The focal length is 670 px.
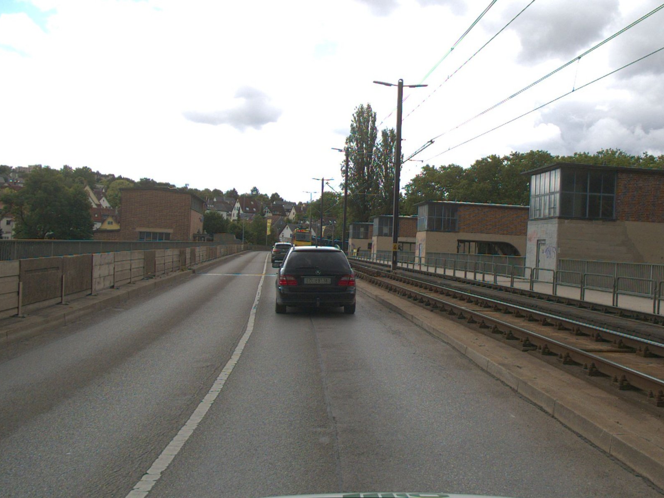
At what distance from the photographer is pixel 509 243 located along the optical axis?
199 ft

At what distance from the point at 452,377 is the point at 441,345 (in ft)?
7.75

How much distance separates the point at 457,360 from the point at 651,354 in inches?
114

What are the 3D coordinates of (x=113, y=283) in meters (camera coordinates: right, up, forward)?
(-5.60, -0.85, 17.50)

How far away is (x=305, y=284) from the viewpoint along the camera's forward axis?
1368 cm

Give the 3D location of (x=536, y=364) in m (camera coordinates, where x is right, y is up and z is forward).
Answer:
(2.57, -1.39, 8.34)

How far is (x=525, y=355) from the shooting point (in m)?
9.33

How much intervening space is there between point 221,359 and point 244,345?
117 centimetres

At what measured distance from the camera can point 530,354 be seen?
9.47 meters

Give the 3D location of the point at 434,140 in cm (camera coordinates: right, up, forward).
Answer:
(538, 544, 3498)

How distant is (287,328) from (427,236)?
46990mm

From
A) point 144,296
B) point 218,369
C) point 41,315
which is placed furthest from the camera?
point 144,296

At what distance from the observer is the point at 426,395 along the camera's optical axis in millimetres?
6947

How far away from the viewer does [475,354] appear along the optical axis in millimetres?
9073

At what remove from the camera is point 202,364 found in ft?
28.2

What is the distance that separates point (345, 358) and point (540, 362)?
2608 mm

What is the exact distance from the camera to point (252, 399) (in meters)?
6.79

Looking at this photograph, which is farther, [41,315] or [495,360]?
[41,315]

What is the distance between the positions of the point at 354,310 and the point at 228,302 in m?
4.11

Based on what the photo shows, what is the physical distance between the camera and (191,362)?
8.79 m

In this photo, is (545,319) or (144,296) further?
(144,296)

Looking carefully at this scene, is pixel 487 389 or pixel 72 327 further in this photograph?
pixel 72 327

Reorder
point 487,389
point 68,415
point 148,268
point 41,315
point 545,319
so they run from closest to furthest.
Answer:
1. point 68,415
2. point 487,389
3. point 41,315
4. point 545,319
5. point 148,268
